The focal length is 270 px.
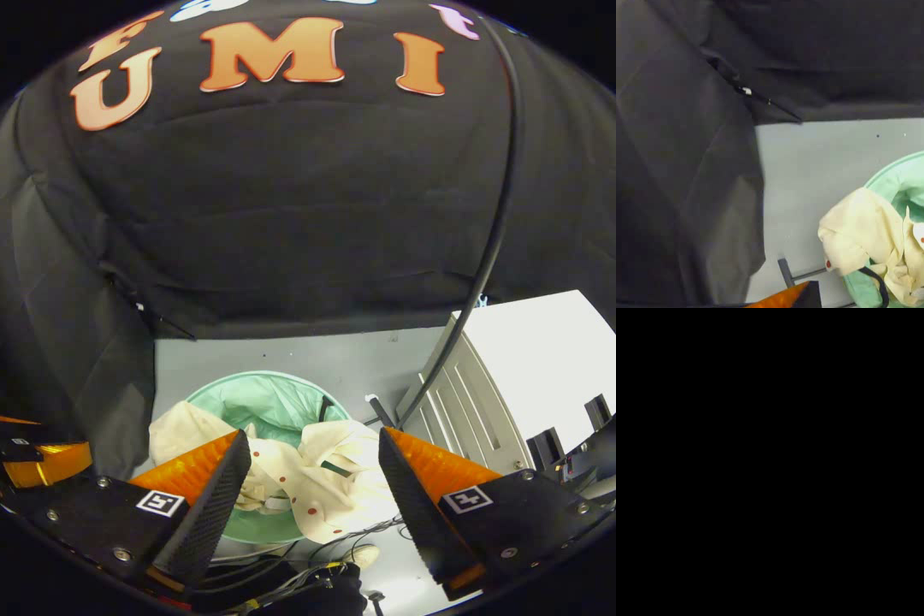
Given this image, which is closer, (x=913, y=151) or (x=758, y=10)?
(x=758, y=10)

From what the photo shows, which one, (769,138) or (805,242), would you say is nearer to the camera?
(805,242)

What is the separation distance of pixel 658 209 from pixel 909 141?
925mm

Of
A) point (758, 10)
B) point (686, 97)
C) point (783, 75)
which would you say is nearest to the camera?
point (758, 10)

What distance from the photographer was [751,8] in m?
0.68

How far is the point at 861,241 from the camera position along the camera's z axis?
41.8cm

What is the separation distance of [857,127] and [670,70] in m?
0.77

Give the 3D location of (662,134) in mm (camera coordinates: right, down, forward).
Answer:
(-322, -66, 716)

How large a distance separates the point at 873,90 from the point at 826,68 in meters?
0.21

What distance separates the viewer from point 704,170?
831 mm

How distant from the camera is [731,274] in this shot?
81.8 cm

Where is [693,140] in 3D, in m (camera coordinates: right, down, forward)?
(-0.251, -0.051, 0.805)

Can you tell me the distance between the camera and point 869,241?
43.0cm

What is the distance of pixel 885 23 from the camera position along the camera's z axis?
0.63 metres

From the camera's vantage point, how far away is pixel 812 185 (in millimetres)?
959

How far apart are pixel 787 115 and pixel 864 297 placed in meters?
0.89

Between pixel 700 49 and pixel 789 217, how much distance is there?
0.74 meters

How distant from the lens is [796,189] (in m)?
0.97

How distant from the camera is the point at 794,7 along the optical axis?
2.157ft

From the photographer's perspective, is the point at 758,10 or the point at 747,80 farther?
the point at 747,80

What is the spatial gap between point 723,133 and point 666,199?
349 millimetres

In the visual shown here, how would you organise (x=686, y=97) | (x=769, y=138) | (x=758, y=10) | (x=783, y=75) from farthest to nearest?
(x=769, y=138), (x=783, y=75), (x=686, y=97), (x=758, y=10)

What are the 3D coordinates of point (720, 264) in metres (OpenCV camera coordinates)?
(-0.197, 0.397, 0.798)
